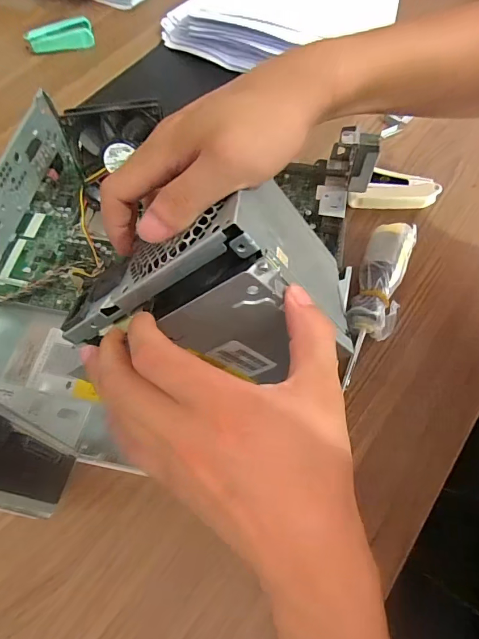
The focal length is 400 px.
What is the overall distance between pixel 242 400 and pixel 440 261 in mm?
308

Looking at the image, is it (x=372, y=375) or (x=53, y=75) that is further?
(x=53, y=75)

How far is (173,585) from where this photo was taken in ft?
0.926

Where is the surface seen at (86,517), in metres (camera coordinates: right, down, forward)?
(-0.119, 0.154, 0.307)

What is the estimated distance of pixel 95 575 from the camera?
28.8 cm

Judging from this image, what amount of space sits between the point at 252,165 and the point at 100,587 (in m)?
0.302

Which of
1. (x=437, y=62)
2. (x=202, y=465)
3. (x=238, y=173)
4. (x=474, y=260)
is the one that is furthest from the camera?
(x=474, y=260)

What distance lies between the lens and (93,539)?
0.300 m

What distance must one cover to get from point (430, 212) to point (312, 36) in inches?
28.57

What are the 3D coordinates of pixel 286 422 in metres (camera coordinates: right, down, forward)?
(0.021, 0.046, 0.176)

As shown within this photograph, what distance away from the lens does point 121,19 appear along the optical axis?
22.31 inches

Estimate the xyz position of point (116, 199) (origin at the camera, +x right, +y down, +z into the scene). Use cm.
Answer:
(-7.2, -7.0, 23.2)

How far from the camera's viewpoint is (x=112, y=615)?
0.276 meters

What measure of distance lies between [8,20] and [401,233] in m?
0.624

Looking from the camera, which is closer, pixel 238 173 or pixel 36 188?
pixel 238 173

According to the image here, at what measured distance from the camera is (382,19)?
871 millimetres

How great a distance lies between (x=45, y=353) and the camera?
360 millimetres

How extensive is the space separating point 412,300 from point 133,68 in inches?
18.58

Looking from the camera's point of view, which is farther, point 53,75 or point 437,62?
point 53,75

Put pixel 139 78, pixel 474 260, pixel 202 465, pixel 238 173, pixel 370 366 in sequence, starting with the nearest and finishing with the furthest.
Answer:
pixel 202 465 < pixel 238 173 < pixel 370 366 < pixel 474 260 < pixel 139 78

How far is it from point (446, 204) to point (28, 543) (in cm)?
49.6

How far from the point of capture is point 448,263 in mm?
393

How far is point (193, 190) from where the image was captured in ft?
0.652
